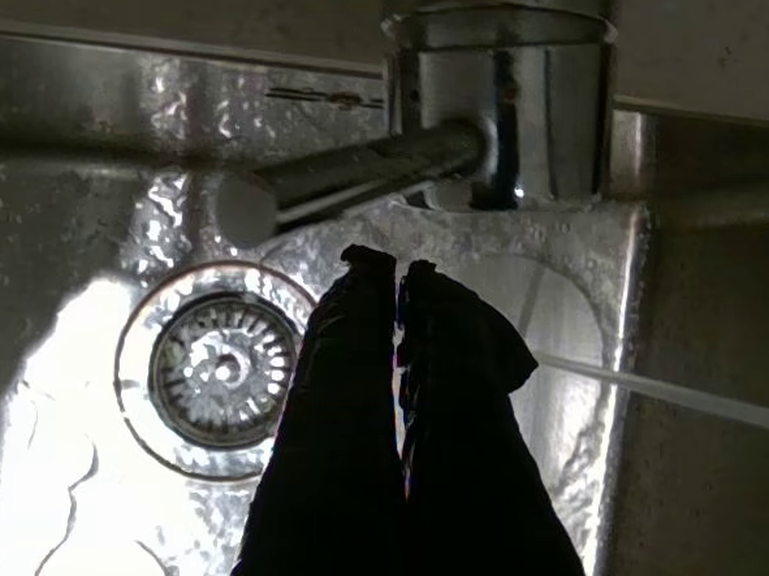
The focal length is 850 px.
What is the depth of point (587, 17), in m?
0.142
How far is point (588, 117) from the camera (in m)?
0.152
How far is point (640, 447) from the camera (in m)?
0.486
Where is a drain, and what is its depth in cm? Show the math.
Pixel: (210, 343)
Opposite edges: (175, 466), (234, 263)
Size in pixels = sqrt((234 - 175)^2 + (466 - 263)^2) = 211 px
Physical size: about 10.9 cm
Depth = focal length * physical size / size in pixels = 850 * 10.9 / 211 = 43.9 cm
